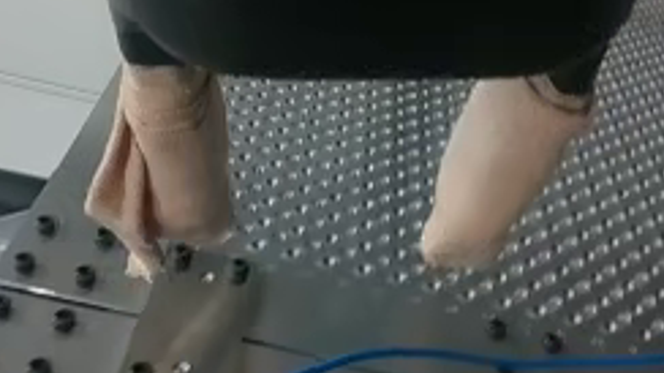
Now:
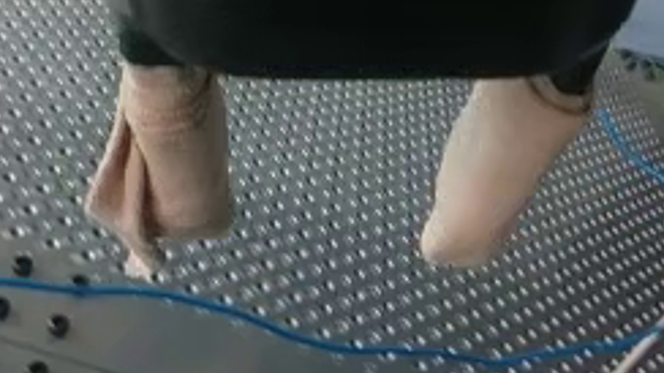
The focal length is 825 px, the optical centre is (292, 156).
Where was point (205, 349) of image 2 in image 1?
out of view
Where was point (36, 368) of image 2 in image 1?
out of view
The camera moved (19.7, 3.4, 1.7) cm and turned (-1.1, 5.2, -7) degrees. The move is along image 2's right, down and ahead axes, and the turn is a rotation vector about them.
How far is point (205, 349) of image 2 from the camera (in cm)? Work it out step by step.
In image 1: out of view, so can't triangulate
Depth by eye ≈ 43.1 cm
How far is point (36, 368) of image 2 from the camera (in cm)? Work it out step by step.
In image 1: out of view, so can't triangulate
Depth by eye ≈ 38.5 cm
